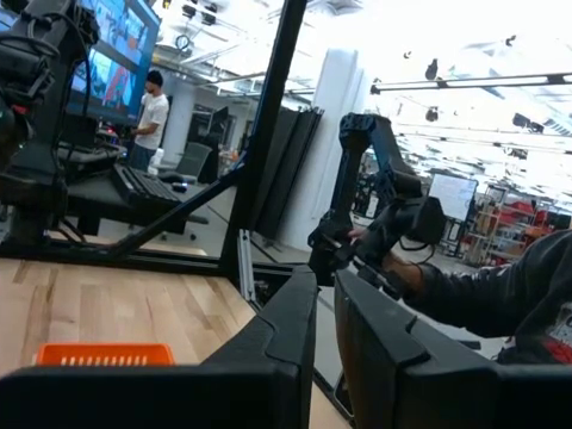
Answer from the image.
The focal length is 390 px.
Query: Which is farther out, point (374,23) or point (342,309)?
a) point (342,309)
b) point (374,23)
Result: b
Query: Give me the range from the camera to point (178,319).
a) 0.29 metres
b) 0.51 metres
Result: b
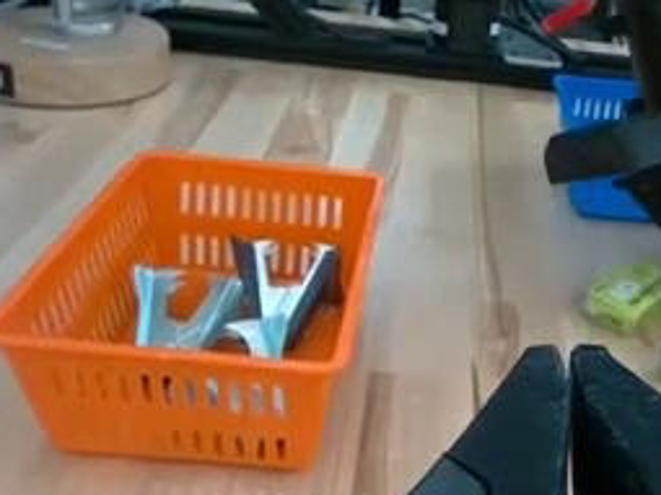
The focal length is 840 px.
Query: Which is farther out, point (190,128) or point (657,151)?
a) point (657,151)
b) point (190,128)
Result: b
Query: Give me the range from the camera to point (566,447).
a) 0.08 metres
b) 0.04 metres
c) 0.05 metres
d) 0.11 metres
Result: a
